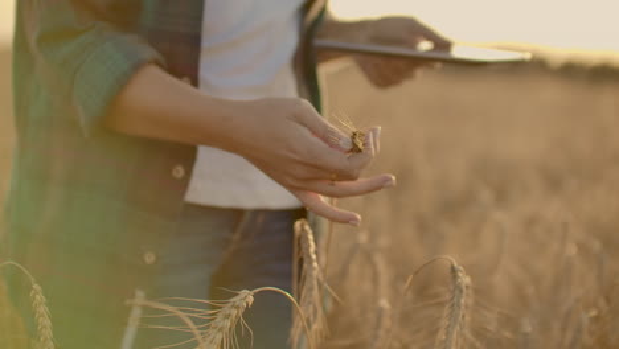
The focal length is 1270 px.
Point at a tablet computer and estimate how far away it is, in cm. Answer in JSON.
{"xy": [430, 53], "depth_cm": 129.7}
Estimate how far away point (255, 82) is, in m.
1.32
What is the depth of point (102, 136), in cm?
122.4
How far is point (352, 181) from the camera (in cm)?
106.3
